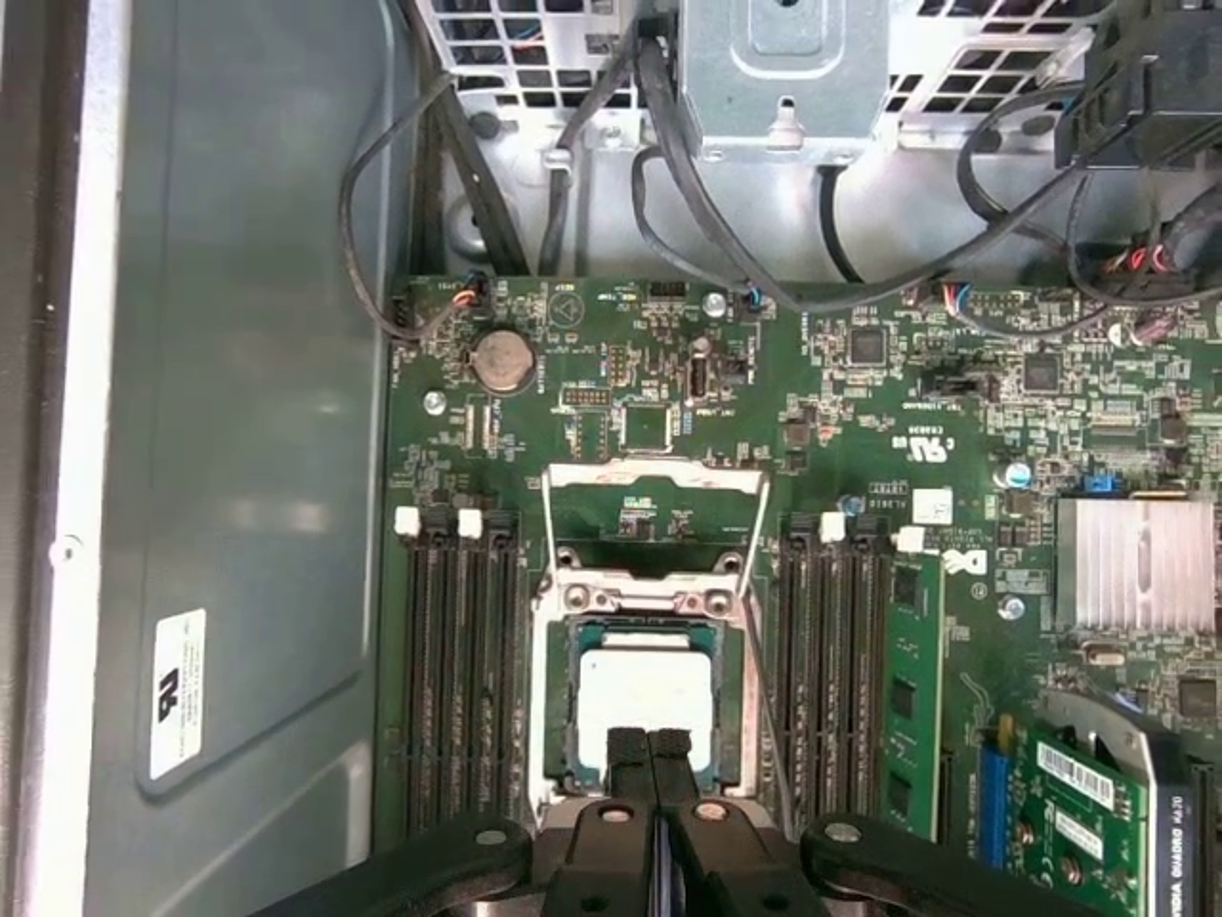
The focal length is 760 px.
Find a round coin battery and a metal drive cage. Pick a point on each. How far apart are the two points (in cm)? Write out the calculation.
Round coin battery: pixel (499, 358), depth ≈ 25.4 cm
Metal drive cage: pixel (783, 65), depth ≈ 17.6 cm
Difference in the image plane ≈ 9.7 cm
Depth difference = 25.4 − 17.6 = 7.8 cm
Total distance = √(difference in the image plane² + depth difference²) = √(9.7² + 7.8²) = 12.4 cm
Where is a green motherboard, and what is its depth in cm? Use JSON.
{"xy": [631, 363], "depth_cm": 25.8}
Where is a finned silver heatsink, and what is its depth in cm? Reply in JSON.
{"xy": [1140, 562], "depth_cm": 24.0}
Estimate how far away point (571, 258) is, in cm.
27.5
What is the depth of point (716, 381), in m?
0.26
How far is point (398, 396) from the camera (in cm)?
26.1
